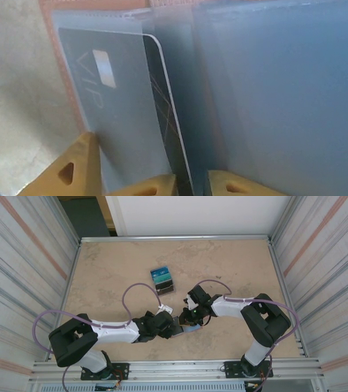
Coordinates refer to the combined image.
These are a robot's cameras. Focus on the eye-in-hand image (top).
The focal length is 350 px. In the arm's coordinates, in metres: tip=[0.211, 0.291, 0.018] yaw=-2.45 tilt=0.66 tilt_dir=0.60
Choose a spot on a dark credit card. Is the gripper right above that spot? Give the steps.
Dark credit card: at (170, 135)
Where the gripper would land: (193, 187)
Gap right in the image ≈ -0.005 m
Gap up in the image ≈ 0.016 m
Image right, in the arm's axes = (cos(yaw), sin(yaw)) = (cos(-2.45), sin(-2.45)) = (-0.770, -0.638)
Image up, in the arm's axes = (-sin(yaw), cos(yaw)) = (0.638, -0.770)
Move = gap right · image right + gap up · image up = -0.005 · (-0.770, -0.638) + 0.016 · (0.638, -0.770) = (0.014, -0.009) m
Goal = tip + move = (0.211, 0.291) + (0.014, -0.009) = (0.225, 0.282) m
Length of the move = √(0.014² + (-0.009)²) = 0.017 m
Lined up (within 0.02 m)? 0.017 < 0.02, so yes
